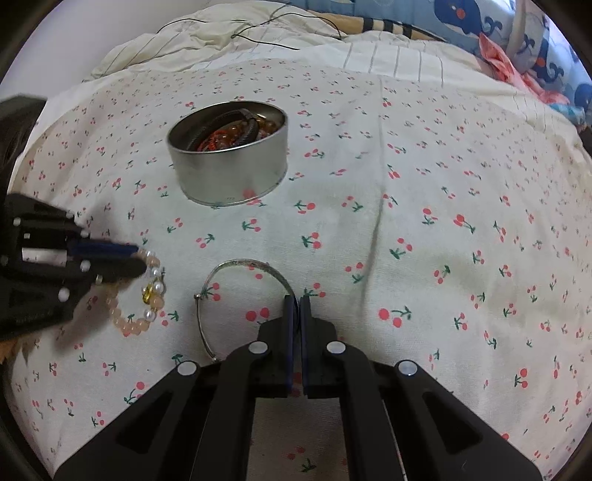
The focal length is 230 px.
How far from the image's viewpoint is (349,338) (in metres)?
0.102

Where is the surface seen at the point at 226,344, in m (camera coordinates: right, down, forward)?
(-0.037, 0.050, 0.107)

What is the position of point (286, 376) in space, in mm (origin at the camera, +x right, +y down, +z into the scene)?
(-4, 42, 67)

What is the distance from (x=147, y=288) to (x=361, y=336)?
5.15 inches

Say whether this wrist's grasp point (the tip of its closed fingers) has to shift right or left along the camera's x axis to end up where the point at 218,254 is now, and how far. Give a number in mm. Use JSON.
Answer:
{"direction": "left", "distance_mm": 48}

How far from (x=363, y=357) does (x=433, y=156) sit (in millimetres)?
196

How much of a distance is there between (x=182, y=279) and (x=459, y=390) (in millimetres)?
170

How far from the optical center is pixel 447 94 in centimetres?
25.8

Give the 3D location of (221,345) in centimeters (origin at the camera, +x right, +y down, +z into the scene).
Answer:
(-4.0, 5.1, 10.7)

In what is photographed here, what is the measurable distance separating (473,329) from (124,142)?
418 mm

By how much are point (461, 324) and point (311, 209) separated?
0.118 meters

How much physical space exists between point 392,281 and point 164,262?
0.136 metres

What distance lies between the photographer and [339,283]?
4.52 inches

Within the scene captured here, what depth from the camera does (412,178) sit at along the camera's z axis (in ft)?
0.507

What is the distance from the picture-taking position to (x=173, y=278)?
0.125 metres

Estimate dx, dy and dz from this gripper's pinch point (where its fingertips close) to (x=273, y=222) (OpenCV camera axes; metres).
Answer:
(-0.016, -0.052, 0.011)

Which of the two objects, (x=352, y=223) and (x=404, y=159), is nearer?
(x=352, y=223)

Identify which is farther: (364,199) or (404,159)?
(404,159)

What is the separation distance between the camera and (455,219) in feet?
0.430

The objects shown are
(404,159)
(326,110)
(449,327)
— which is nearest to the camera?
(449,327)

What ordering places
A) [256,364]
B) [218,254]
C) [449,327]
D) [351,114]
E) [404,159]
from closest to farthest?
[256,364] < [449,327] < [218,254] < [404,159] < [351,114]

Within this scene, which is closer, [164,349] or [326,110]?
[164,349]

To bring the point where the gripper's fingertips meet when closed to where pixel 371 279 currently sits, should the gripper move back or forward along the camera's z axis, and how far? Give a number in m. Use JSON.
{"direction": "back", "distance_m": 0.018}

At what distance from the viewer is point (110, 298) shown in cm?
11.9

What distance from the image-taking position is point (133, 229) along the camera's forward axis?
146 millimetres

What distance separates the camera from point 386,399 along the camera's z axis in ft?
0.206

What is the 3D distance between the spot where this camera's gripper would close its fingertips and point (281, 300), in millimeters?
20
